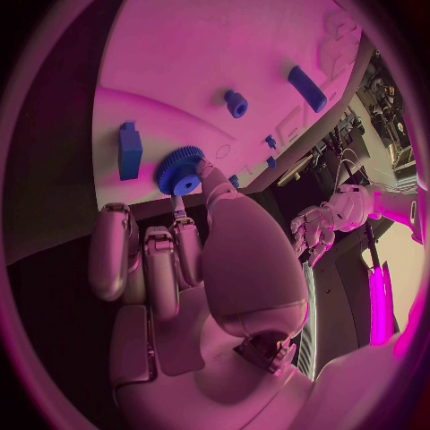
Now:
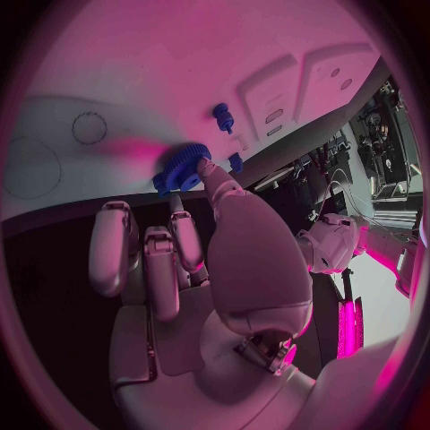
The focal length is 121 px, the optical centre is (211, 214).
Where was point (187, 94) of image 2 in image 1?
[258, 135]
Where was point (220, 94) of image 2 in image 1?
[269, 131]
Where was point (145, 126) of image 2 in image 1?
[239, 150]
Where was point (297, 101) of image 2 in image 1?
[304, 119]
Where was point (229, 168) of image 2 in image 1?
[265, 168]
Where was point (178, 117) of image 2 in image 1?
[252, 145]
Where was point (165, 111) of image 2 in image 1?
[248, 143]
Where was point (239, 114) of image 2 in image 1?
[275, 136]
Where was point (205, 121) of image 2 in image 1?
[261, 144]
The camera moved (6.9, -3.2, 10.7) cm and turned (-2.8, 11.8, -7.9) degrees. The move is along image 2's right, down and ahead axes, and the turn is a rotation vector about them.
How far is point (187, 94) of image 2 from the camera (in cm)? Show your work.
In image 1: (258, 135)
Lens distortion: too large to triangulate
Depth by eye ≈ 6.7 cm
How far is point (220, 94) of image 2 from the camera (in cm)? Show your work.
In image 1: (269, 131)
Lens distortion: too large to triangulate
Depth by eye ≈ 7.8 cm
